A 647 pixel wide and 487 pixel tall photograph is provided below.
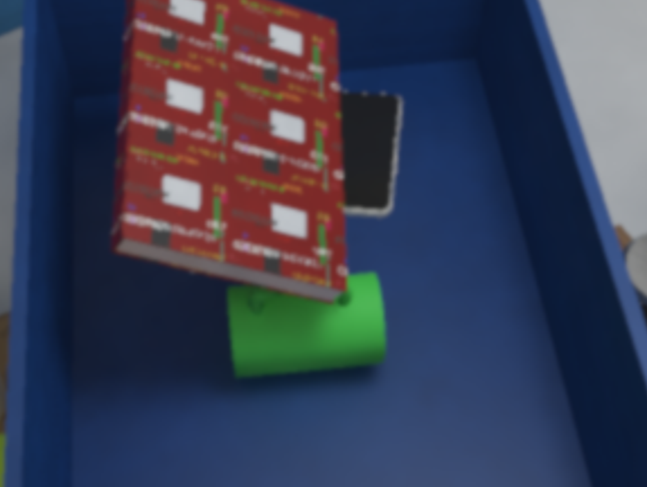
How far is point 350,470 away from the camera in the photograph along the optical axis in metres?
0.878

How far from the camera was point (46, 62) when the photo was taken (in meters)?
0.968

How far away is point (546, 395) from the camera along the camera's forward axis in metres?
0.917

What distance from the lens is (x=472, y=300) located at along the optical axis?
3.191 feet

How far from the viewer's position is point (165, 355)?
0.941 metres

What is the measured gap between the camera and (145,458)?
88.3 cm

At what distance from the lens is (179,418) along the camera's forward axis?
2.970ft

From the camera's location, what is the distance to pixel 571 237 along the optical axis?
34.20 inches
